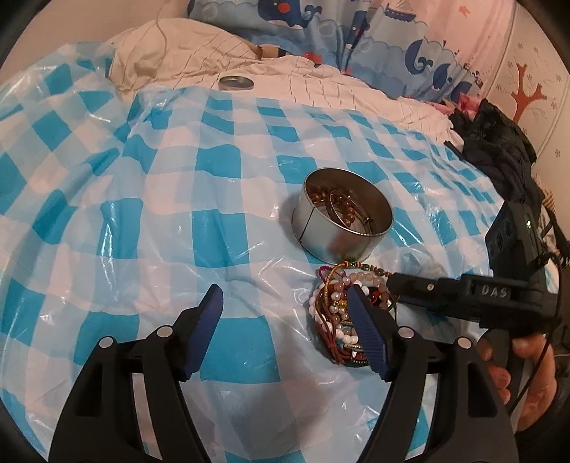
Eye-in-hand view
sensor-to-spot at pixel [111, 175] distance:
19.7 centimeters
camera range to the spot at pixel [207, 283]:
17.1 centimeters
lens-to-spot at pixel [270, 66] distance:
61.1 centimeters
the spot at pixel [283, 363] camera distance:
13.5 centimeters
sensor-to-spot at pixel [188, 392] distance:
10.1 centimeters
